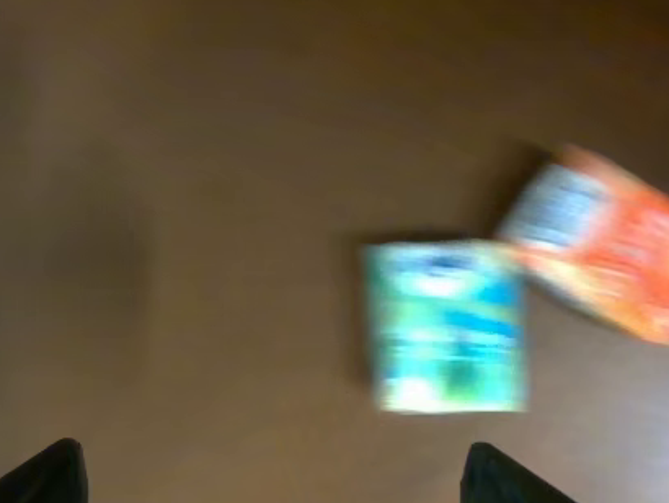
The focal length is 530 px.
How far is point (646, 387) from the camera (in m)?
0.232
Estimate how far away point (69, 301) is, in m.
0.289
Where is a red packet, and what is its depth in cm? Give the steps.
Position in the image: (632, 258)
Opposite edges: (589, 311), (659, 193)
Size in pixels = √((659 - 589)² + (311 - 193)²) = 137 px
Real size ≈ 5.8 cm
Distance = focal length × real size / size in pixels = 530 × 5.8 / 137 = 22.4 cm
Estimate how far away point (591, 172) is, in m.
0.230
